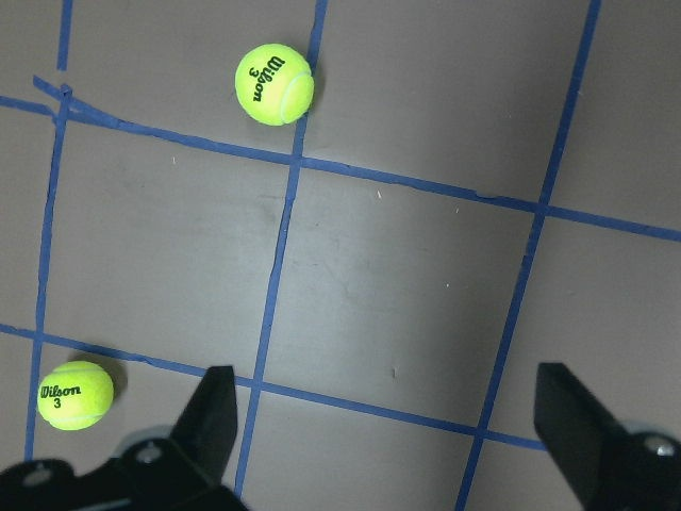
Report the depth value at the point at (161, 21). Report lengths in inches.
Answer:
I'd say 18.1 in.
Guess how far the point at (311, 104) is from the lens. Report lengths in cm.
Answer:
It's 46.6 cm away.
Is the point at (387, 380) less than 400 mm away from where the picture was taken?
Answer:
no
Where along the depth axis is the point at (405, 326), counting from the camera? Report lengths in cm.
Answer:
The camera is 50.0 cm from the point at (405, 326).
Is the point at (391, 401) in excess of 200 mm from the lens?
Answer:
yes
